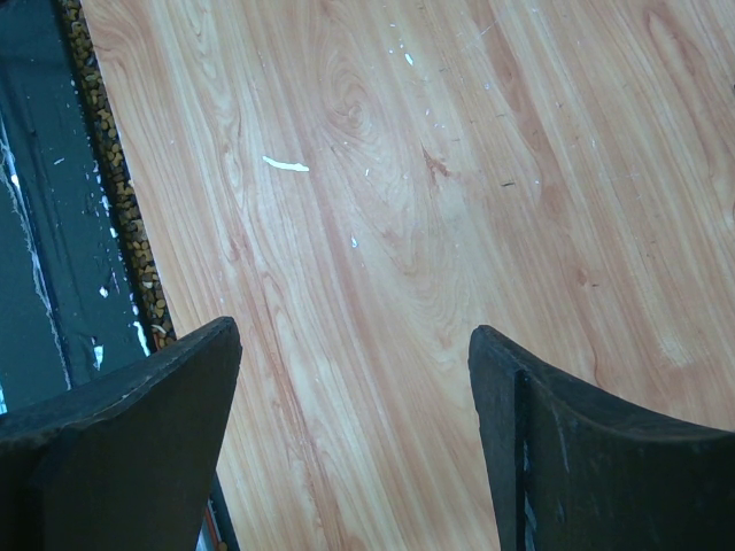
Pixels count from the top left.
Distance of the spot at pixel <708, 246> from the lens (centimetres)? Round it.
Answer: 28 centimetres.
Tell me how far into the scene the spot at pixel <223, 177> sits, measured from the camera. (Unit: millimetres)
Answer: 338 millimetres.
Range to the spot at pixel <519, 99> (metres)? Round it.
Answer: 0.31 metres.
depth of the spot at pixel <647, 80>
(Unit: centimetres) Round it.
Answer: 29 centimetres.
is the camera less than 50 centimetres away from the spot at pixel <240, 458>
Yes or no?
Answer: Yes.
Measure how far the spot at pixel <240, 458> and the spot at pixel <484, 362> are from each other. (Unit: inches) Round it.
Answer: 10 inches.
